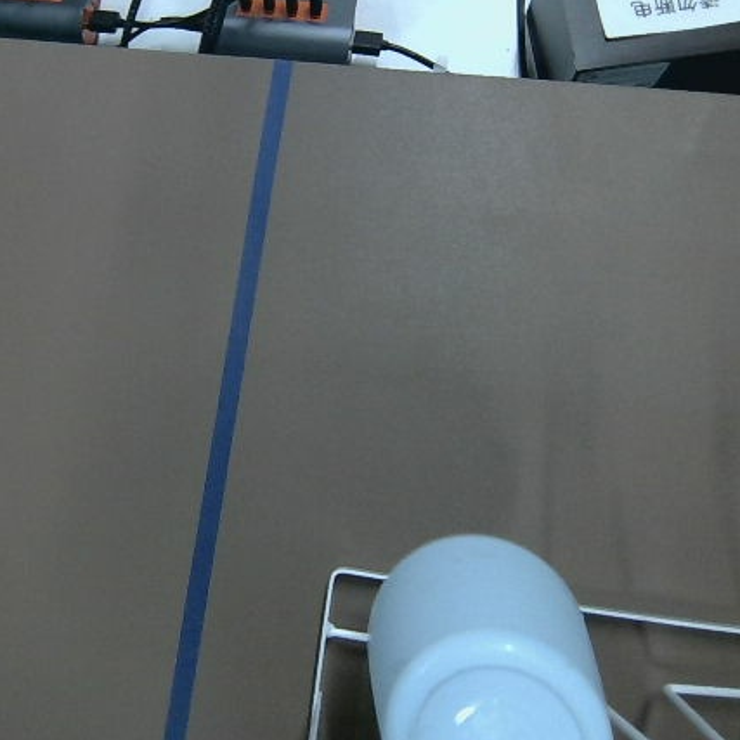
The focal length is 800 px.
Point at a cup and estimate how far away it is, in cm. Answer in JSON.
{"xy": [482, 655], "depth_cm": 20.4}
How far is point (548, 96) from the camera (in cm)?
40.2
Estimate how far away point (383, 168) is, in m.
0.40
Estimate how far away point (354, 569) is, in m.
0.36
